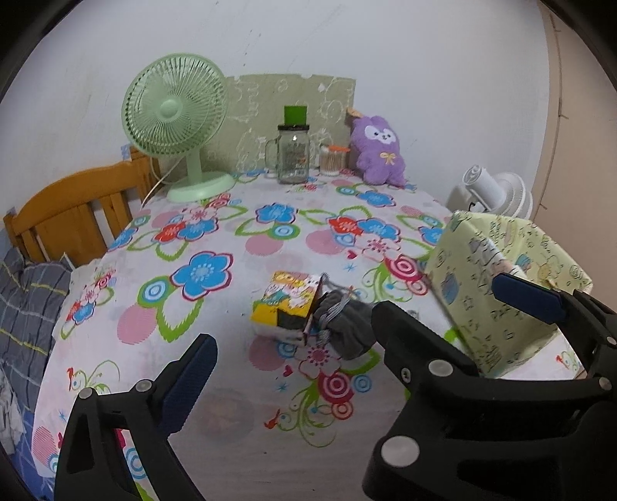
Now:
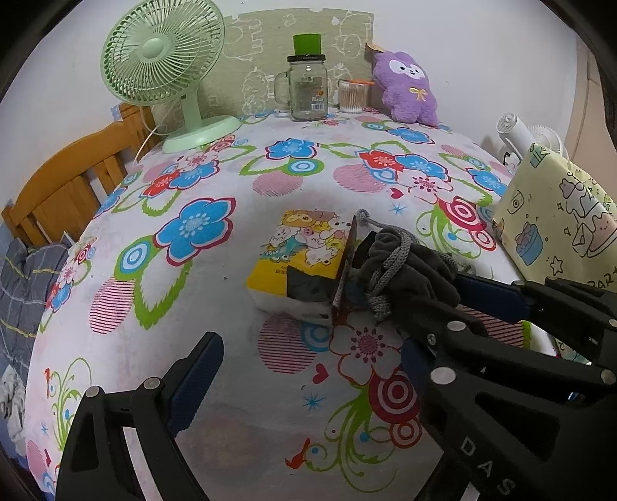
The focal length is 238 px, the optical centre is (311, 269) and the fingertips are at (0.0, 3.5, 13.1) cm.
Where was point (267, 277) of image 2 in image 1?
[264, 314]
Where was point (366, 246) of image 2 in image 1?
[321, 300]
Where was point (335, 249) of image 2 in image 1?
[307, 298]
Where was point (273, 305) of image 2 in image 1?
[266, 331]
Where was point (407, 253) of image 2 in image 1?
[343, 306]
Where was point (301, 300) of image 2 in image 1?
[286, 328]
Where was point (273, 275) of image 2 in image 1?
[268, 313]
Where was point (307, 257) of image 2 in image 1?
[289, 303]
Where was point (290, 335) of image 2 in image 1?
[269, 348]
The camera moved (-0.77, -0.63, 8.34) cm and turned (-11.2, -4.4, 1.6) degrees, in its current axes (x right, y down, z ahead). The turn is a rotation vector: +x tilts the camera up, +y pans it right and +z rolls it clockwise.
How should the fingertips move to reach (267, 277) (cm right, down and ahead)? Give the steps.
Same point in image 1: (264, 314)
Lens distortion: too large to triangulate
Depth ≈ 12.3 cm
Right of the camera = (x − centre x) × depth ÷ focal length = (267 − 311) × 12.3 ÷ 238 = -2.3 cm
Down from the camera = (y − centre y) × depth ÷ focal length = (277 − 269) × 12.3 ÷ 238 = 0.4 cm
Offset = (right, down, depth) − fingertips = (-2.3, 0.4, 12.3) − (0.0, 3.5, 13.1) = (-2.3, -3.1, -0.8) cm
Would the fingertips close on that exact spot? no
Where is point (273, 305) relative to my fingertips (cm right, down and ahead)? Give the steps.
Same point in image 1: (266, 331)
Lens distortion: too large to triangulate
Depth ≈ 12.6 cm
Right of the camera = (x − centre x) × depth ÷ focal length = (273 − 311) × 12.6 ÷ 238 = -2.0 cm
Down from the camera = (y − centre y) × depth ÷ focal length = (305 − 269) × 12.6 ÷ 238 = 1.9 cm
Offset = (right, down, depth) − fingertips = (-2.0, 1.9, 12.6) − (0.0, 3.5, 13.1) = (-2.0, -1.6, -0.5) cm
Would the fingertips close on that exact spot? maybe
